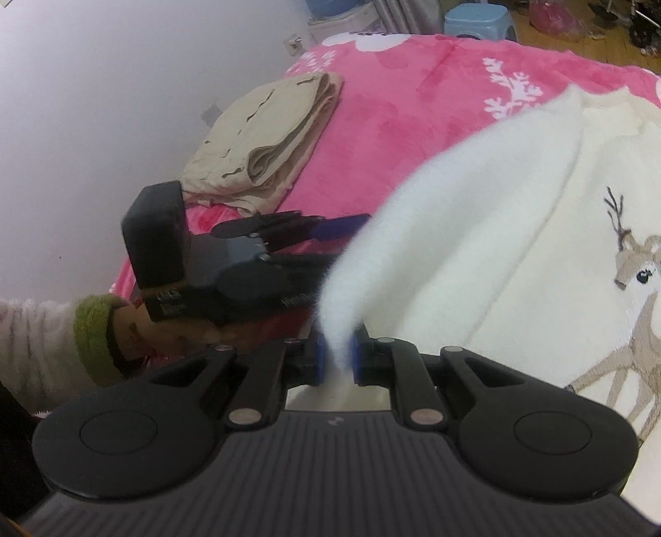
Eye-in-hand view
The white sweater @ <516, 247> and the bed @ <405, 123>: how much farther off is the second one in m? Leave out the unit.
0.147

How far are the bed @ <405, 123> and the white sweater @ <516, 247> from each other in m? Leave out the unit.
0.206

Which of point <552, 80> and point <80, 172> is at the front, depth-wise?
point <552, 80>

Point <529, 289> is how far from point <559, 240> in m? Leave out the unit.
0.048

